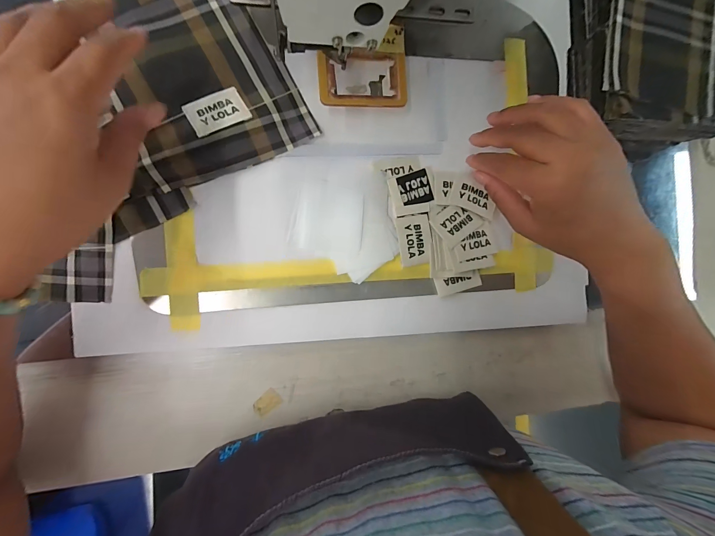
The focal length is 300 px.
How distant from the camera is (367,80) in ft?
0.973

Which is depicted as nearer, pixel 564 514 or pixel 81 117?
pixel 81 117

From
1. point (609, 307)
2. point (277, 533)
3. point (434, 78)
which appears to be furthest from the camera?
point (434, 78)

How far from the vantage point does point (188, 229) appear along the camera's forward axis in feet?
0.883

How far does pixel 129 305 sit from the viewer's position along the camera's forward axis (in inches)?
10.33

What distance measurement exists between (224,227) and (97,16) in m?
0.152

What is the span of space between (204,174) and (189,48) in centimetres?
11.3

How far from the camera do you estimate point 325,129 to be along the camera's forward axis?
0.952 feet

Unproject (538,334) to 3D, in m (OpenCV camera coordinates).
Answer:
(0.200, 0.073, 0.335)

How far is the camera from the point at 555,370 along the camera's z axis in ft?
1.122

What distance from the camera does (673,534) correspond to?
0.180m

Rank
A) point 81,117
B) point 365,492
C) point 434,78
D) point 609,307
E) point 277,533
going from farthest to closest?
1. point 434,78
2. point 609,307
3. point 365,492
4. point 277,533
5. point 81,117

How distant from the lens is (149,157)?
0.804 ft

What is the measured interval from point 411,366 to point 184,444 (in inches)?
9.22

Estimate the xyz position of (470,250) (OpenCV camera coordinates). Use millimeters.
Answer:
(112, -17, 299)

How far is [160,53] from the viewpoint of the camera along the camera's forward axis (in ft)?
0.860

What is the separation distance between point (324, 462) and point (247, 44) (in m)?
0.349

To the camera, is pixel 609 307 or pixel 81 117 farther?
pixel 609 307

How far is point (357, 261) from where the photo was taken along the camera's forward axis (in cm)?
28.7

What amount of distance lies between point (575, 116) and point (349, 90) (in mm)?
192

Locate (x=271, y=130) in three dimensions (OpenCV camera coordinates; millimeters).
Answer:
(-78, -125, 276)

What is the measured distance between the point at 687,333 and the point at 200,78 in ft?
1.532

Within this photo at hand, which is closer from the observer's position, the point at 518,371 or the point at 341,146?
the point at 341,146
